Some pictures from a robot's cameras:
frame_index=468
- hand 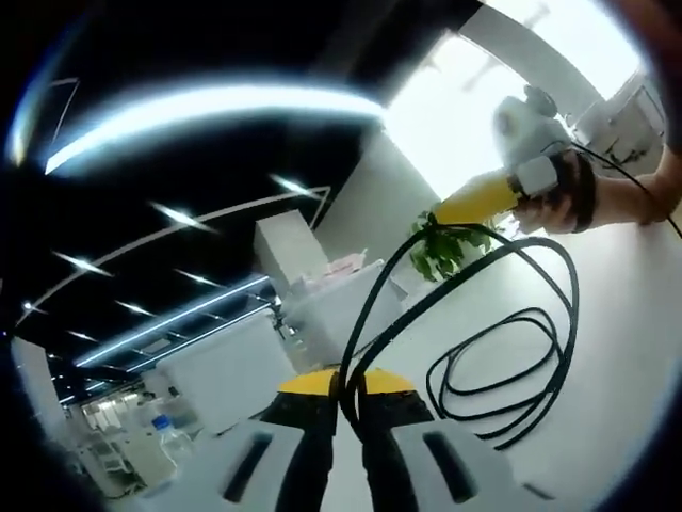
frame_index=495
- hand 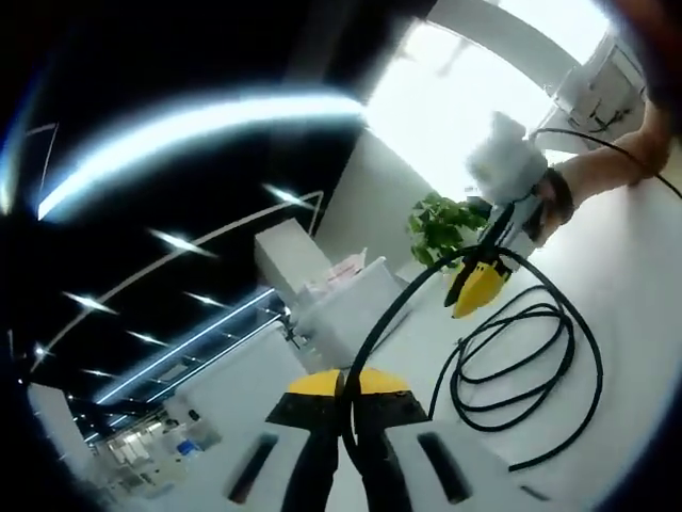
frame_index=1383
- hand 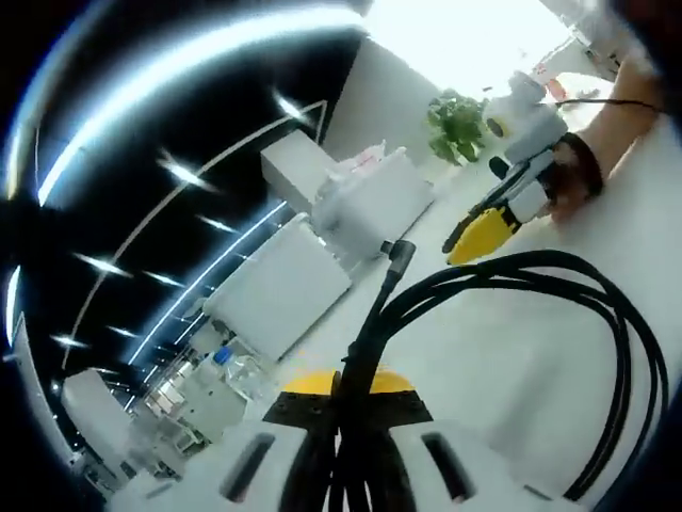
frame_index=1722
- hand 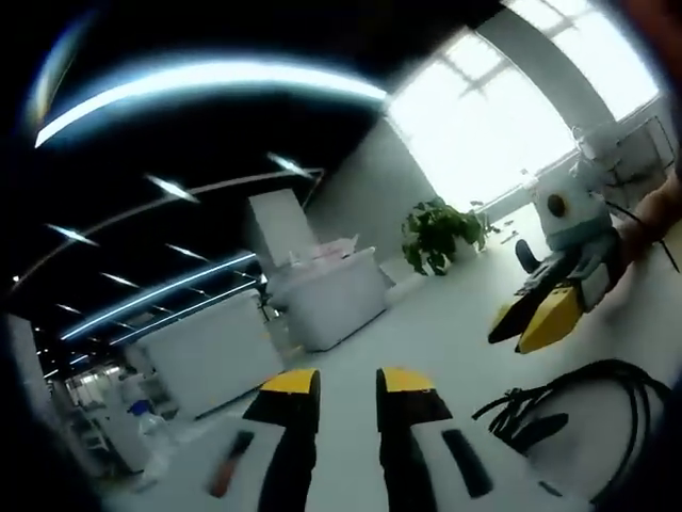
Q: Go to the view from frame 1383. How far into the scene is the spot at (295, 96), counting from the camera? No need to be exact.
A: 8 feet.
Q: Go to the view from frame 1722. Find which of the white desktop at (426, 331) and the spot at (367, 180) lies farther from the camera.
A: The spot at (367, 180).
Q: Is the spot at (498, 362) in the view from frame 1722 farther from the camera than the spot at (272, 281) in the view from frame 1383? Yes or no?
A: No.
